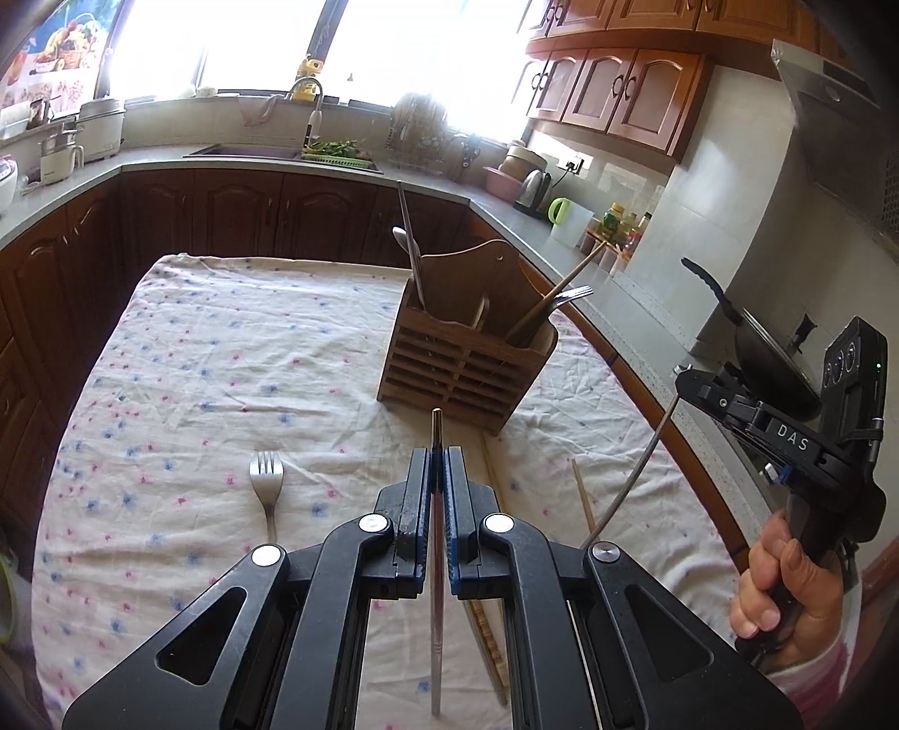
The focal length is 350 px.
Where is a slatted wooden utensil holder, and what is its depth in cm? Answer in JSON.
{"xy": [466, 364], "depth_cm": 32.7}
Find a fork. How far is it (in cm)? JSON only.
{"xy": [267, 482], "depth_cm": 23.8}
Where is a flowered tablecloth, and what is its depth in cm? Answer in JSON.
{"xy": [235, 359], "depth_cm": 33.7}
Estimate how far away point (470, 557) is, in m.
0.070
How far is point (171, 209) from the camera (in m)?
0.917
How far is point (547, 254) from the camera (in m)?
0.910
